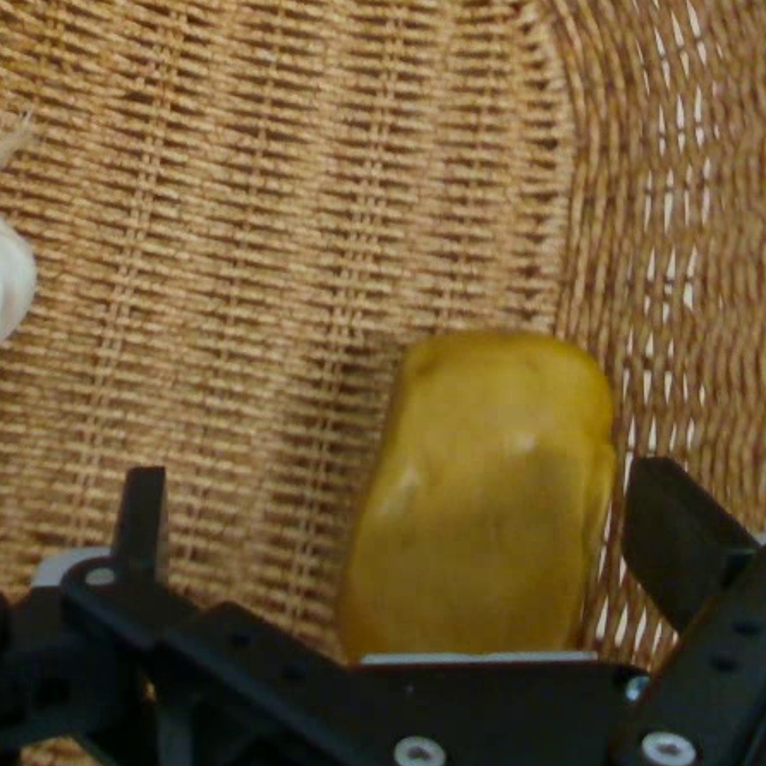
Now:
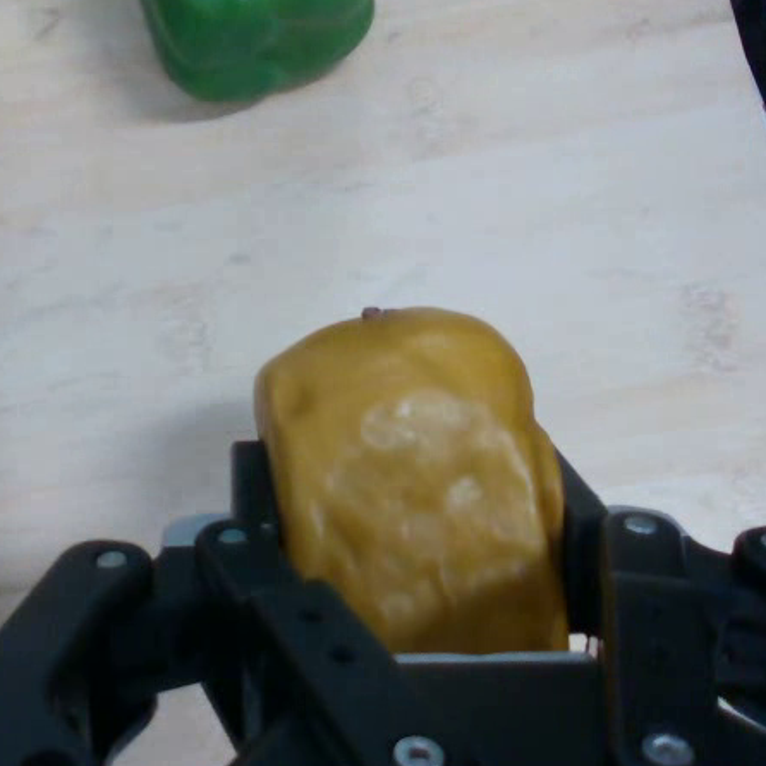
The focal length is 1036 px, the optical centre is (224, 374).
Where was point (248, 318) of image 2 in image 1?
out of view
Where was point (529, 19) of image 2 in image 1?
out of view
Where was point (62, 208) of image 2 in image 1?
out of view
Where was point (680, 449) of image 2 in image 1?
out of view
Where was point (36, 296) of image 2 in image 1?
out of view
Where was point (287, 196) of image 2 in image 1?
out of view
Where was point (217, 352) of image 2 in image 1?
out of view
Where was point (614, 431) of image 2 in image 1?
out of view
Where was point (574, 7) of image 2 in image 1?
out of view
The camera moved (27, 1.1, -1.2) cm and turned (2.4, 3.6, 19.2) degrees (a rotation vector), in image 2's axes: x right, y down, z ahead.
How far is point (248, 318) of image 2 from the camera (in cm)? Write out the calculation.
Match in image 1: out of view, so can't triangulate
Estimated depth ≈ 27.7 cm
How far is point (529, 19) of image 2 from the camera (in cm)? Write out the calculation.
Match in image 1: out of view, so can't triangulate
Estimated depth ≈ 29.2 cm
